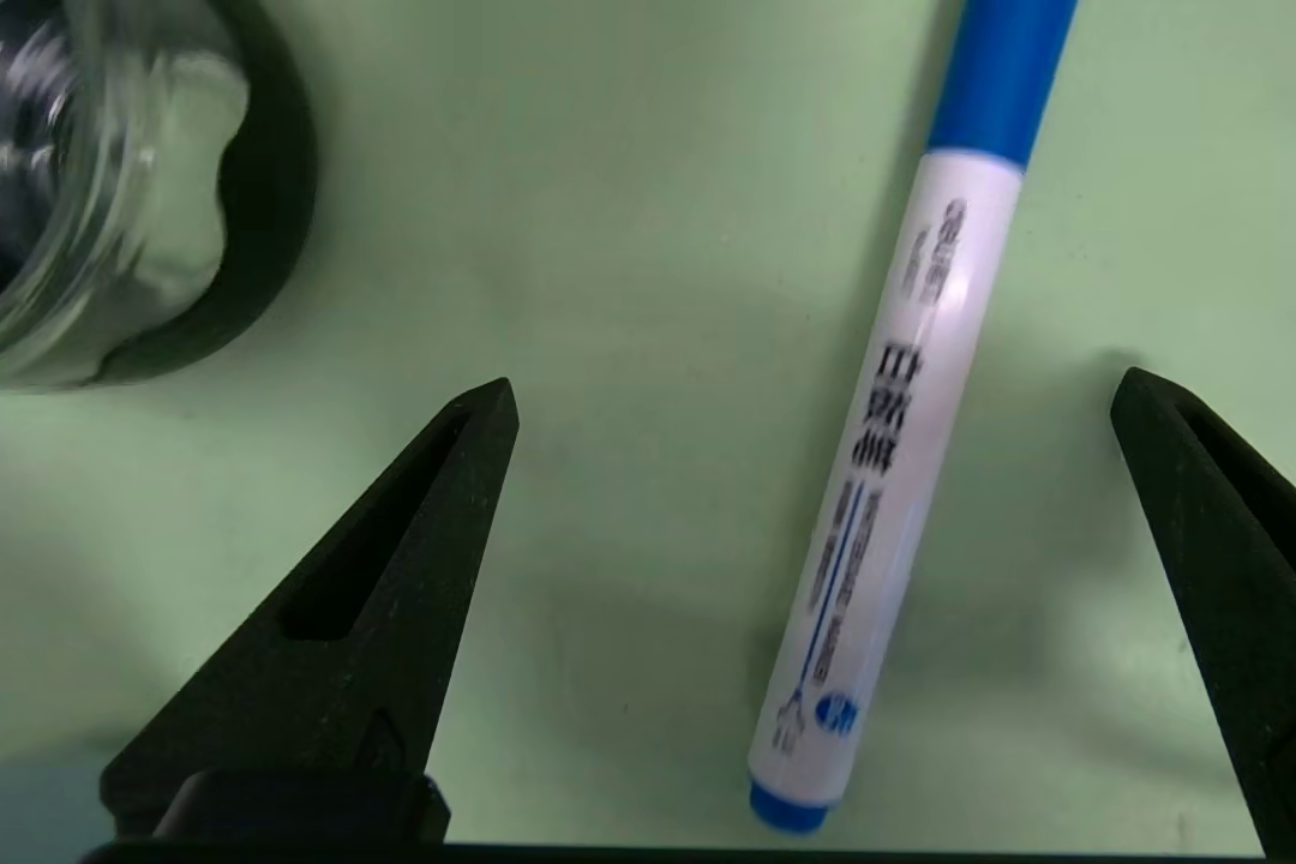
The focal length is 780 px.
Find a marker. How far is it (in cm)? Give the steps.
Position in the image: (1011, 37)
Edges: (855, 393), (953, 421)
Size in the image = √((953 - 855)² + (421 - 393)²) = 102 px
Actual size ≈ 1.6 cm
Depth = focal length × actual size / size in the image = 780 × 1.6 / 102 = 12.2 cm
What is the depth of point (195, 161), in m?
0.11
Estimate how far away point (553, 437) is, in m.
0.14
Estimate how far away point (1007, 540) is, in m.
0.14
